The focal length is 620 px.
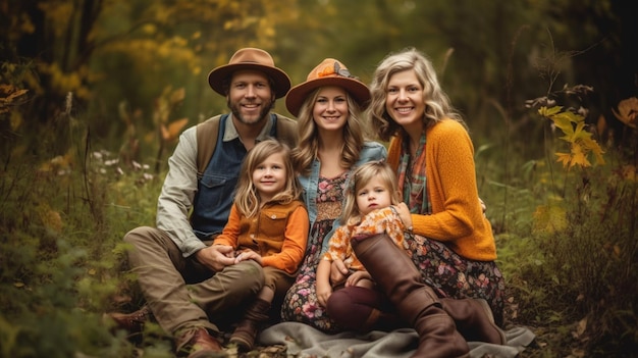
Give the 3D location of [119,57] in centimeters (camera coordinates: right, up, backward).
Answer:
(-365, 222, -1130)

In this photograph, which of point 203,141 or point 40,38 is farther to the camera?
point 40,38

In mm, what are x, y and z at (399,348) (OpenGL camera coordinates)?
(404, -855, -3117)

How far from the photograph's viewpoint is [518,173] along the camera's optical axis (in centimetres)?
564

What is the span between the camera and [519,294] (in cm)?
379

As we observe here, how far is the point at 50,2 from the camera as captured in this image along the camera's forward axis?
6.38 meters

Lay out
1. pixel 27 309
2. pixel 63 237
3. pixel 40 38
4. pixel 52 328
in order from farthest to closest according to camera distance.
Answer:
pixel 40 38, pixel 63 237, pixel 27 309, pixel 52 328

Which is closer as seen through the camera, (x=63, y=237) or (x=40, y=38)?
(x=63, y=237)

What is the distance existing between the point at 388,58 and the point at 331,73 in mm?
374

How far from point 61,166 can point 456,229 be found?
3.00 m

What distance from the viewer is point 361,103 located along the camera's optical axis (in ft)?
13.0

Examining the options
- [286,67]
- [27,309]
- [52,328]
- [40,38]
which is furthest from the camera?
[286,67]

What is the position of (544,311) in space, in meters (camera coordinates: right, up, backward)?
(1.33, -0.78, -3.62)

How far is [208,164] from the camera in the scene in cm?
407

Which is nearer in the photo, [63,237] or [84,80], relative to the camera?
[63,237]

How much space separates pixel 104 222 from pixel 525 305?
274cm

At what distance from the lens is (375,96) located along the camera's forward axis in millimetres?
3760

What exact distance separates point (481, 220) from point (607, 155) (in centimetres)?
195

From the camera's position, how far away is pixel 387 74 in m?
3.63

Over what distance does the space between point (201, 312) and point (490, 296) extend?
157 cm

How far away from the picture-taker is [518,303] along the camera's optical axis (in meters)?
3.72

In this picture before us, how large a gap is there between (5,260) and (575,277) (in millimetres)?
3024

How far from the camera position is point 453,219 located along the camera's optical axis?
330 centimetres
